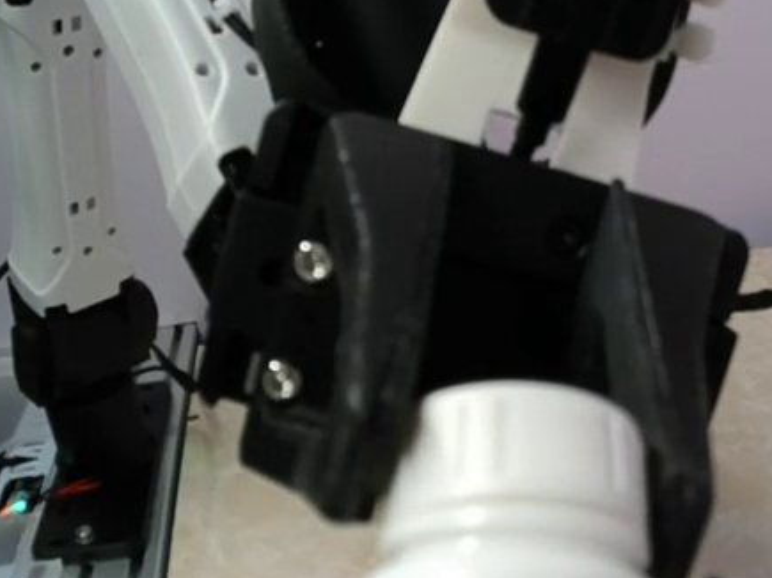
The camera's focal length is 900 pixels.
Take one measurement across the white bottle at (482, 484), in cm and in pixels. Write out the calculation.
True span: about 2.6 cm
Endpoints: (393, 484), (645, 484)
Apparent span = 645 - 393 = 252 px
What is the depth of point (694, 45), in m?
0.189
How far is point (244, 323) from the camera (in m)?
0.167
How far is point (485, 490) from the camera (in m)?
0.082
